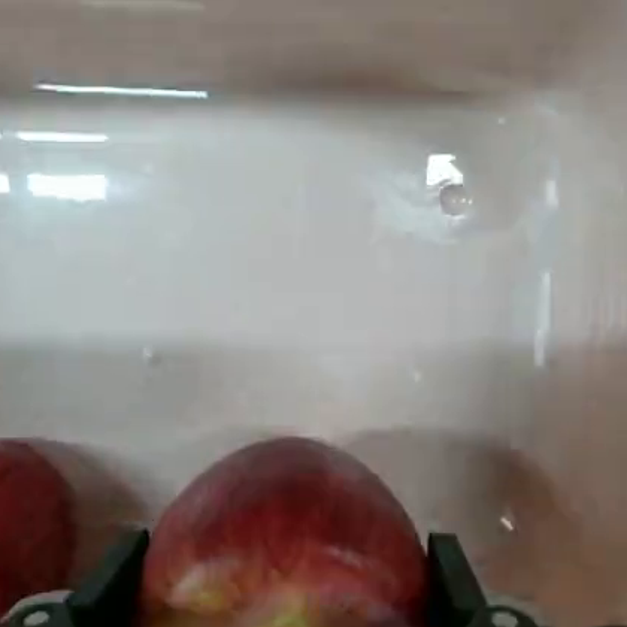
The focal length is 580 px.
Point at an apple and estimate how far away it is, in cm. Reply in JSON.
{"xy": [284, 591], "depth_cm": 11.1}
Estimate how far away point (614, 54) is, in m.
0.166
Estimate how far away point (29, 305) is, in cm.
20.7
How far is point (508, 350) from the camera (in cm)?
20.8
